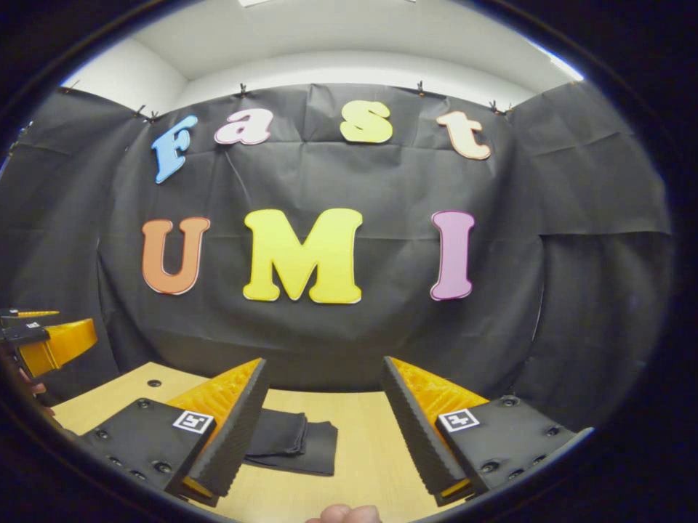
Of the spot at <170, 295> and the jeans at <294, 442>, the one in front from the camera's view is the jeans at <294, 442>.
In the real scene, the jeans at <294, 442> and the spot at <258, 348> are separated by 0.401 m, point to point.
From the viewpoint of this photo, the spot at <146, 331> is 0.612 m away.
Comparing the spot at <142, 378> with the spot at <130, 330>, the nearer to the camera is the spot at <142, 378>.
Looking through the camera, the spot at <294, 211> is about 0.720 m away.
The distance between the lens and the spot at <258, 348> is 0.692 m.
